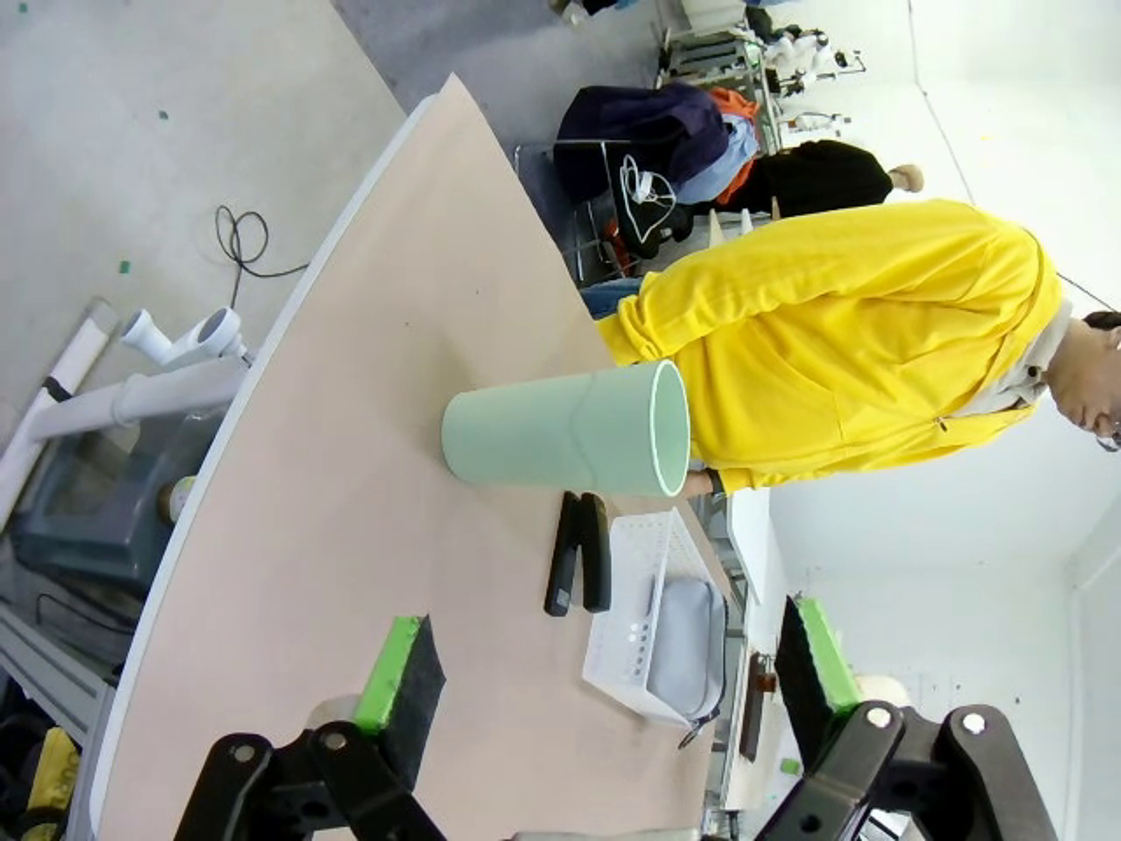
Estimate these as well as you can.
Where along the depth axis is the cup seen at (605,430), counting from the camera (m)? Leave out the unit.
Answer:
0.379
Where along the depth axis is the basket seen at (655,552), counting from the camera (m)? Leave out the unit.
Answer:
0.679
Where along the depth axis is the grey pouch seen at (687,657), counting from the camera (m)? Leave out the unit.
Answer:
0.757
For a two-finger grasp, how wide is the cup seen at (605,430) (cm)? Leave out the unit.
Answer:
7.2
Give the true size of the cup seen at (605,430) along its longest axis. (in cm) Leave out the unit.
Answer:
17.5
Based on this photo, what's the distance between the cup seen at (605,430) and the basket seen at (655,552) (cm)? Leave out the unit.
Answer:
33.2
